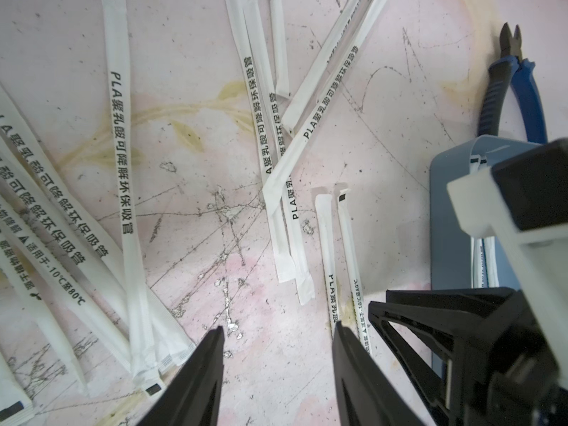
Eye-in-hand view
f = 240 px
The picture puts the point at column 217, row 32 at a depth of 16.9 cm.
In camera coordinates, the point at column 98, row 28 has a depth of 14.2 cm.
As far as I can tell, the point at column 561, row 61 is 35.9 cm from the camera.
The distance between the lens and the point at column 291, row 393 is 19.1 cm.
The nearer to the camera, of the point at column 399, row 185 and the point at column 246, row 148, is the point at column 246, row 148.
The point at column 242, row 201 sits 17.6 cm from the camera.
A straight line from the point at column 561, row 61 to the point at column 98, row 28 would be 58.2 cm long.
